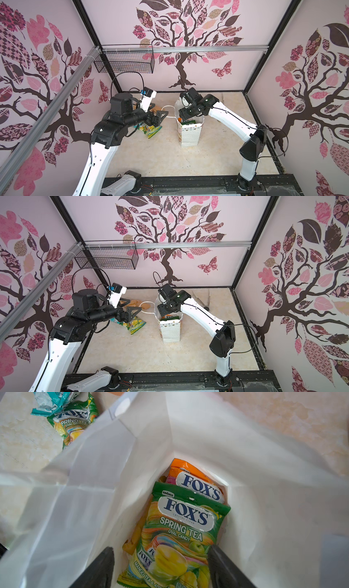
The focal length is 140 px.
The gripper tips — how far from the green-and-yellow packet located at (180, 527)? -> 0.142 m.
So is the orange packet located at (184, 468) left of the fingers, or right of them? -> Right, that's it.
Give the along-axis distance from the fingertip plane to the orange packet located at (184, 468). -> It's 0.184 m.
